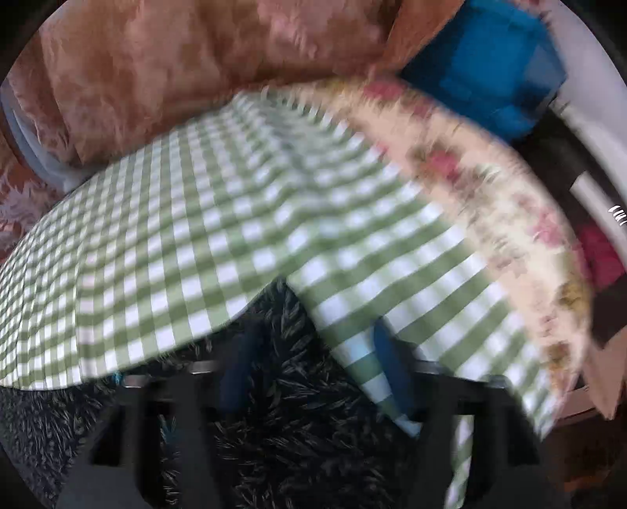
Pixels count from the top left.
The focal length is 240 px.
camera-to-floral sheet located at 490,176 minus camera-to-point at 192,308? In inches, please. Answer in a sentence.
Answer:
The floral sheet located at 490,176 sits deeper in the scene than the point at 192,308, by 2.7 inches.
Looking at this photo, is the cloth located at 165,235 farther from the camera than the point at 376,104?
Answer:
nope
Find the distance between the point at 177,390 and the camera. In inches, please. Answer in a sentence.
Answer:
The distance between the lens and the point at 177,390 is 2.4 inches.
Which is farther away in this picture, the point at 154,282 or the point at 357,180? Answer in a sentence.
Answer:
As for the point at 154,282 and the point at 357,180, the farther away is the point at 357,180.
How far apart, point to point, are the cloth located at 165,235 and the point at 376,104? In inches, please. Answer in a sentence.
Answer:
The distance from the cloth located at 165,235 to the point at 376,104 is 13.0 inches.
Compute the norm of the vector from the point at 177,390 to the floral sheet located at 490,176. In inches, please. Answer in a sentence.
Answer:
distance from the point at 177,390 to the floral sheet located at 490,176 is roughly 13.5 inches
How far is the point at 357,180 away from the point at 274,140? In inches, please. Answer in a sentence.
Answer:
distance from the point at 357,180 to the point at 274,140 is roughly 4.3 inches
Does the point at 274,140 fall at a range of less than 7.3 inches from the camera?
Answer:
nope
